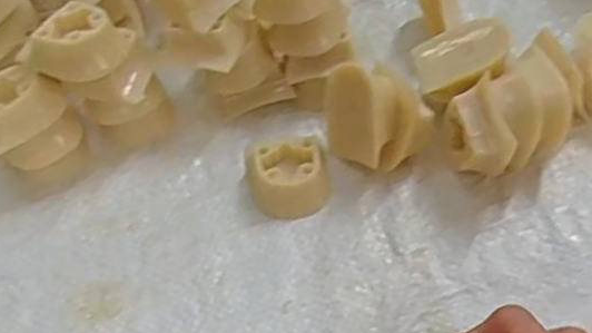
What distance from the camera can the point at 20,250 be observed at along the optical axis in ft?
1.14

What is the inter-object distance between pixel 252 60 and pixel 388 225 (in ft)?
0.36

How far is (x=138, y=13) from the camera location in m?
0.42

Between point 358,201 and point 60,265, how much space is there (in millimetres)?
142

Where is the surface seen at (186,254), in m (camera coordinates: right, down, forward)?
(-0.051, 0.041, 0.341)

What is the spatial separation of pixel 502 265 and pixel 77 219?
0.653 ft

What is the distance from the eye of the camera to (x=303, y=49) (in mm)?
373

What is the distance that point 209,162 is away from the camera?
37.2 cm

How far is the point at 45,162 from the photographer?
36.3 centimetres

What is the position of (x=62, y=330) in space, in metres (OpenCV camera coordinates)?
(-0.102, 0.071, 0.322)

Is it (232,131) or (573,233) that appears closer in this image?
(573,233)

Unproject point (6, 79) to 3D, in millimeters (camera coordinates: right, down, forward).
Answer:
(-137, -41, 351)

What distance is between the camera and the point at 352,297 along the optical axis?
1.061 ft

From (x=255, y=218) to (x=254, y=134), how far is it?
0.169 ft

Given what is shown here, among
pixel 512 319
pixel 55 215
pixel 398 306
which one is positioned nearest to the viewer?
pixel 512 319

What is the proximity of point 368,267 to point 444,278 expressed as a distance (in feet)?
0.11

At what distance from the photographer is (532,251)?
1.094 feet

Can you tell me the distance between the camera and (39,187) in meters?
0.36

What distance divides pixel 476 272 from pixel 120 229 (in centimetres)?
16.5

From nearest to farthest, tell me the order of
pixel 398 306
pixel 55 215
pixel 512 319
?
pixel 512 319
pixel 398 306
pixel 55 215

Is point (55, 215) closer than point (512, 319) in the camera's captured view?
No

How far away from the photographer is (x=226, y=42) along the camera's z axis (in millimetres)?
356

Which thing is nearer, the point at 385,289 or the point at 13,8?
the point at 385,289
